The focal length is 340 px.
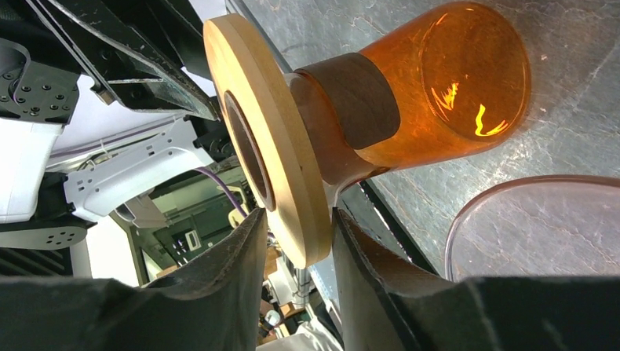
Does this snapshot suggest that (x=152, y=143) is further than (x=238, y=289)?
Yes

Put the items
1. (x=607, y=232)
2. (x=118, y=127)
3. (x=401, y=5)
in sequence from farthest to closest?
(x=118, y=127) > (x=401, y=5) > (x=607, y=232)

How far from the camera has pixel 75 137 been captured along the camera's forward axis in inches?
29.40

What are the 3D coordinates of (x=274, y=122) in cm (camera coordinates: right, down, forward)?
(-1.2, -1.7, 11.0)

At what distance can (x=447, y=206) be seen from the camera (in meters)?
0.272

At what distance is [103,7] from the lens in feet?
0.587

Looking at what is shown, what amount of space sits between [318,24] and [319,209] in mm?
289

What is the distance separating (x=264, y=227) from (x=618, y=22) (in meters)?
0.159

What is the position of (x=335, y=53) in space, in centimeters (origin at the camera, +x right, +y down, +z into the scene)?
(2.6, -12.5, 34.6)

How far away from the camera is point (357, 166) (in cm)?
15.1

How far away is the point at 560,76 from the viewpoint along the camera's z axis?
0.158 metres

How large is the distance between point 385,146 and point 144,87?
0.546ft

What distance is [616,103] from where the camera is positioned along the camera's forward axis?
0.469 ft

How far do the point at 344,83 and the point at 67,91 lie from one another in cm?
26.6

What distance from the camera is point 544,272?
0.687ft

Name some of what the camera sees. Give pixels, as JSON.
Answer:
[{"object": "clear round vessel", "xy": [552, 239]}]

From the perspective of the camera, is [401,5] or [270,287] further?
[270,287]

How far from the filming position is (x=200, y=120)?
0.461 m
